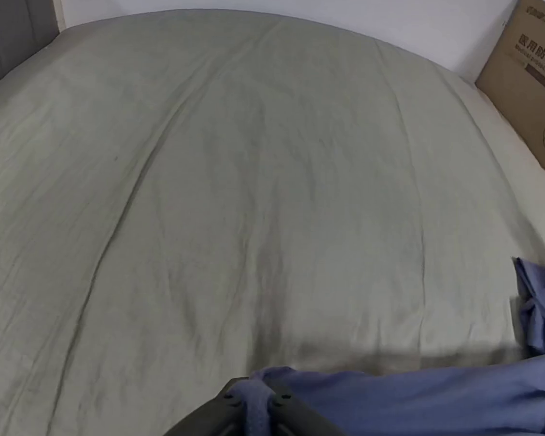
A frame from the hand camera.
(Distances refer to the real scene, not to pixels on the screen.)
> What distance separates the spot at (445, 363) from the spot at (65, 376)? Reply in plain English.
Close to 10.8 inches.
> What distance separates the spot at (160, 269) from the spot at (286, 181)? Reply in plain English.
Close to 5.2 inches.
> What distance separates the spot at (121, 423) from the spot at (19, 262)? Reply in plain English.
Close to 6.0 inches.
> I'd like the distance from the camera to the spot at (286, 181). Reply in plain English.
Approximately 9.7 inches.
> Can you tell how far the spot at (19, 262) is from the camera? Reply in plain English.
It's roughly 6.2 inches from the lens.
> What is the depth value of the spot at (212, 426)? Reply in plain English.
About 2.5 inches from the camera.
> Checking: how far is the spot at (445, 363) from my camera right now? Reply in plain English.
It's 6.5 inches away.
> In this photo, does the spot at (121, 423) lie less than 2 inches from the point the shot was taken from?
No.
